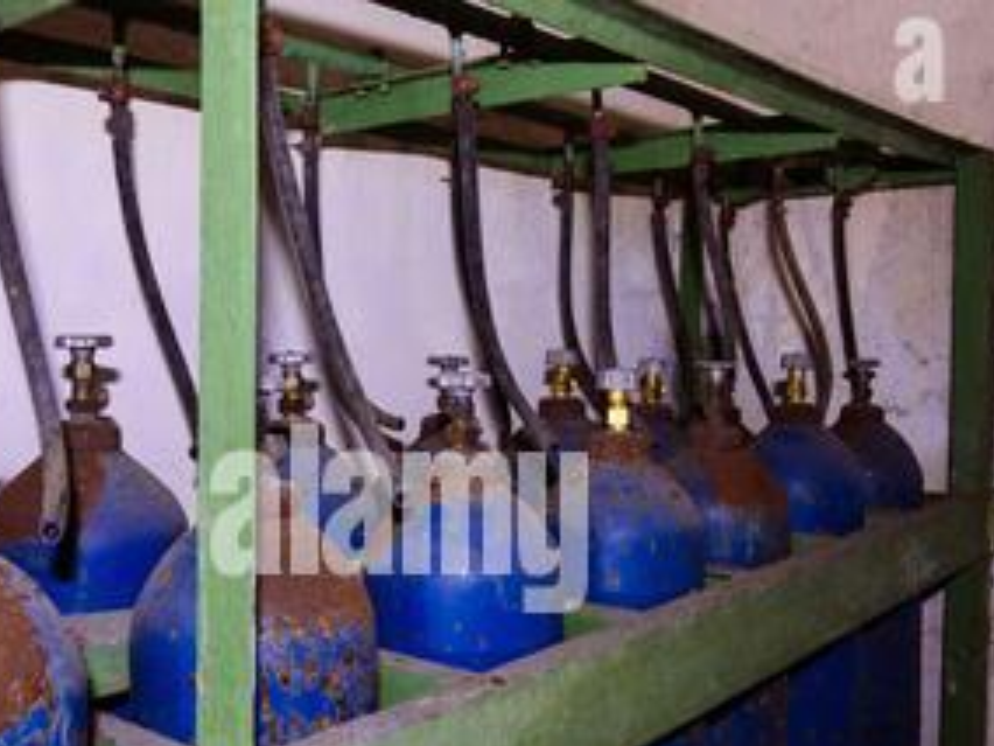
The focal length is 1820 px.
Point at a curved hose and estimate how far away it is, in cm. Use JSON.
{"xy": [313, 271], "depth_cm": 194.3}
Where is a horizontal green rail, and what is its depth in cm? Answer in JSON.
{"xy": [488, 96], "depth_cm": 236.8}
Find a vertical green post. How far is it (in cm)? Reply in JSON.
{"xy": [967, 590], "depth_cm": 316.9}
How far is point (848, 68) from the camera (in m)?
3.30
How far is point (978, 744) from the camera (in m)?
3.25
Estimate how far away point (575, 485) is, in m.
2.29
